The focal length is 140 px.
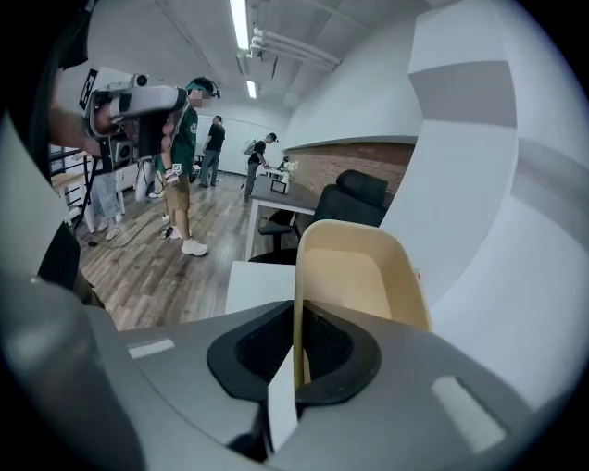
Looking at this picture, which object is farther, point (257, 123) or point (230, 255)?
point (257, 123)

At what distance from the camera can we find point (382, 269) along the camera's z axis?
5.84 inches

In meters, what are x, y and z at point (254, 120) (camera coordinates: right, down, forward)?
(-1.473, -4.159, 4.132)

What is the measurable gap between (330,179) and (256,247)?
1253mm

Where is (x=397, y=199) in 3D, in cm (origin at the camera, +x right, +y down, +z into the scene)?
(47.3, -16.5, 54.5)

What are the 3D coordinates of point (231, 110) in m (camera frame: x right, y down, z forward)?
(-2.262, -4.484, 3.780)

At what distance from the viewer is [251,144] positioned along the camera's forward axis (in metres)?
2.61

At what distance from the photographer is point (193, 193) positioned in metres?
2.58

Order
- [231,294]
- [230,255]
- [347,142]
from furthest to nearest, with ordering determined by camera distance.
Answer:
[230,255]
[347,142]
[231,294]

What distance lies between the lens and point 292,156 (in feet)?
12.27

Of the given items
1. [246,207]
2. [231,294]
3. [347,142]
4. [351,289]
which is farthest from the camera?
[246,207]

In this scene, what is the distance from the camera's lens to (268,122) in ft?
13.91

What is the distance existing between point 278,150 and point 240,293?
18.334ft

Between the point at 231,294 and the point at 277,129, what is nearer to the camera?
the point at 231,294

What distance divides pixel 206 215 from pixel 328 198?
1.98 meters

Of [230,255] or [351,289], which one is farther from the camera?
[230,255]

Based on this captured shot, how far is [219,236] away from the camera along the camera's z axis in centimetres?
172.2

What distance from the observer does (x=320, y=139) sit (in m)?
1.60

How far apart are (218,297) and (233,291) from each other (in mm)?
922

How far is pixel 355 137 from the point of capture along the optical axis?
37.69 inches

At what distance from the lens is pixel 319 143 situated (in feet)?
5.70

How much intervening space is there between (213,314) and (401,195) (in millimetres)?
1388

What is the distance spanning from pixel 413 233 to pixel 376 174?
0.63 meters
